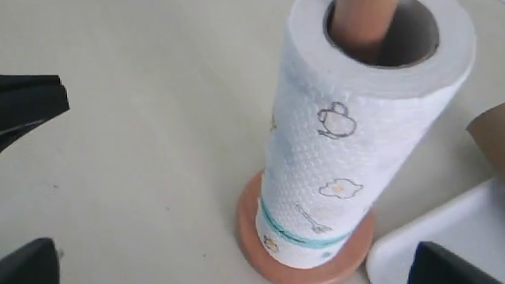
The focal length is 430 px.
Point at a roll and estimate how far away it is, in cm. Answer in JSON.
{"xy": [350, 119], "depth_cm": 18.0}
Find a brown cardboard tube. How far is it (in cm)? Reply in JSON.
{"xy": [497, 130], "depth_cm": 40.5}
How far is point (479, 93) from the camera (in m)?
0.495
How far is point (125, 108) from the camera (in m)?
0.498
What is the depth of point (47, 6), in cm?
58.9
